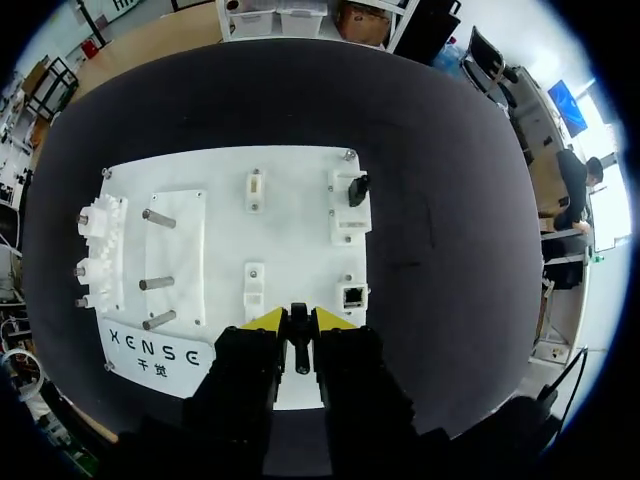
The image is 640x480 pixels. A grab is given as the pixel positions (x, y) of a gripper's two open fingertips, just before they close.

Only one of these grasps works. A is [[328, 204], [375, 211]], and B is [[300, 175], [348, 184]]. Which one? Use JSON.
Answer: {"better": "A", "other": "finger_hits_object"}

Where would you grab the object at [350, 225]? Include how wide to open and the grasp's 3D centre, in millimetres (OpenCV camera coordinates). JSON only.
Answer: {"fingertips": [[321, 195], [381, 200]], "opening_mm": 49, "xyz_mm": [34, -27, 157]}

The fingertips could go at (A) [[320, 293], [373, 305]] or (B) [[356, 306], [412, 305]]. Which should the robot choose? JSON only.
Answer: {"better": "A", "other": "finger_hits_object"}

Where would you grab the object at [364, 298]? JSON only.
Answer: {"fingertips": [[322, 296], [374, 293]]}

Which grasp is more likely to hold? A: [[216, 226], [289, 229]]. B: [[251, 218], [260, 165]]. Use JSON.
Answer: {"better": "B", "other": "misses"}

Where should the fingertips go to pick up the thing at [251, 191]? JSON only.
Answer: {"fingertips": [[235, 191], [276, 192]]}

